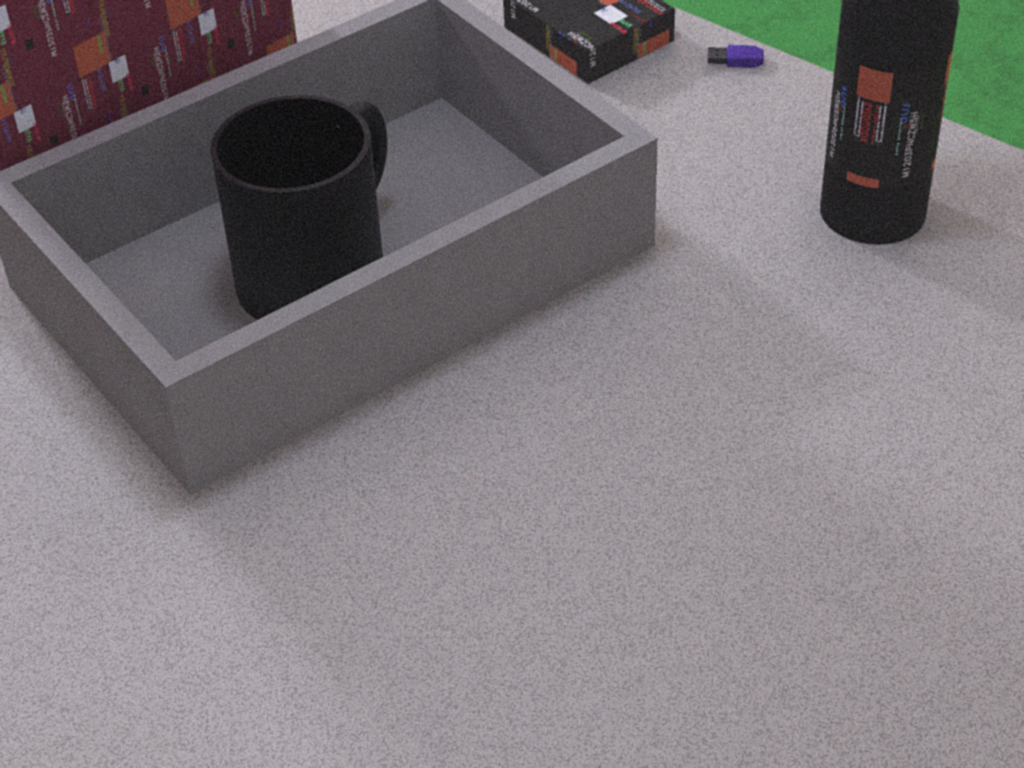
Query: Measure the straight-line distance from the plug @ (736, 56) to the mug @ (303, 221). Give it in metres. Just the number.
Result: 0.347
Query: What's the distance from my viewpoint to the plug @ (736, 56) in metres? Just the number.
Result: 1.160
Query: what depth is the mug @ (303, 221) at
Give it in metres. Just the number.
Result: 0.947
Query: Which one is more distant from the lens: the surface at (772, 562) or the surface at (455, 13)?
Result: surface at (455, 13)
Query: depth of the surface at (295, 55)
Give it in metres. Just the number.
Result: 1.058
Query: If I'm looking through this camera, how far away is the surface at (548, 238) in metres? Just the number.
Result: 0.982
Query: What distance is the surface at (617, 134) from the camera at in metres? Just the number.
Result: 0.999
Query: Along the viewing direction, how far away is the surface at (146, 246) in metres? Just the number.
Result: 1.054
